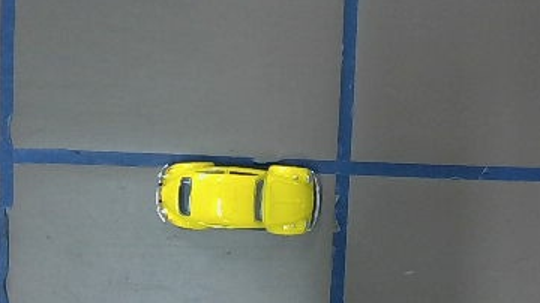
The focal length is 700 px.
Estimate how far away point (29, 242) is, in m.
0.502
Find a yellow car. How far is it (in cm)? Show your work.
Location: (201, 194)
Opposite edges: (156, 195), (318, 201)
Size in the image = sqrt((318 - 156)^2 + (201 - 195)^2) = 162 px
Physical size: about 11.2 cm
Distance = focal length * physical size / size in the image = 700 * 11.2 / 162 = 48.4 cm
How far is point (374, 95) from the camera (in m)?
0.497
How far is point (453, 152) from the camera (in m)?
0.499
